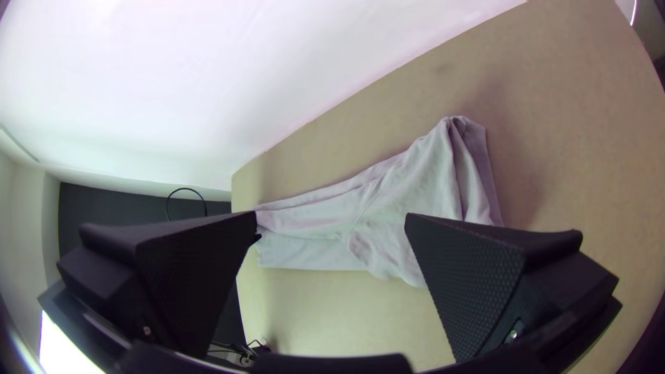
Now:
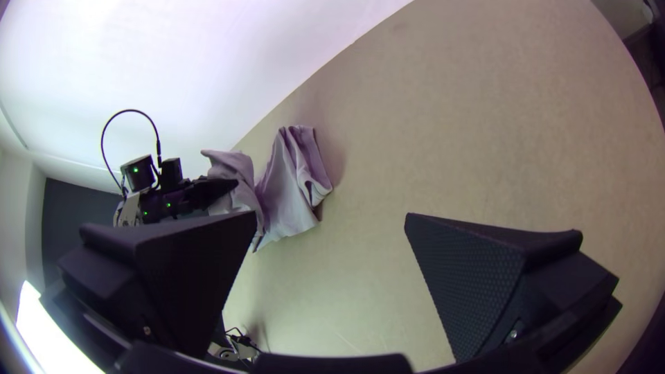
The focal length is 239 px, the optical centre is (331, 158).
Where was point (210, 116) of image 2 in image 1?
[223, 138]
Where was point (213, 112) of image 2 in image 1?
[225, 135]
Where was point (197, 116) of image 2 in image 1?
[209, 138]
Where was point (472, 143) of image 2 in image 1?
hidden
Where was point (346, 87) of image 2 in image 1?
[374, 134]
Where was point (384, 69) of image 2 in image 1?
[422, 125]
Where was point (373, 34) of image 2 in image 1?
[408, 70]
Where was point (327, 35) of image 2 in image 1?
[352, 65]
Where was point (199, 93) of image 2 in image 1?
[208, 119]
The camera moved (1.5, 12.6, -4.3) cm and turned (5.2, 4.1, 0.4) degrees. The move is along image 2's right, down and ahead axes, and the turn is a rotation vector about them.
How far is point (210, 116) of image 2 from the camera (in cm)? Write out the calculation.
Match in image 1: (223, 138)
Lens distortion: too large to triangulate
Depth ~ 63.2 cm
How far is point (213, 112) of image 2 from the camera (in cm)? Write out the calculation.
Match in image 1: (225, 135)
Lens distortion: too large to triangulate
Depth ~ 62.2 cm
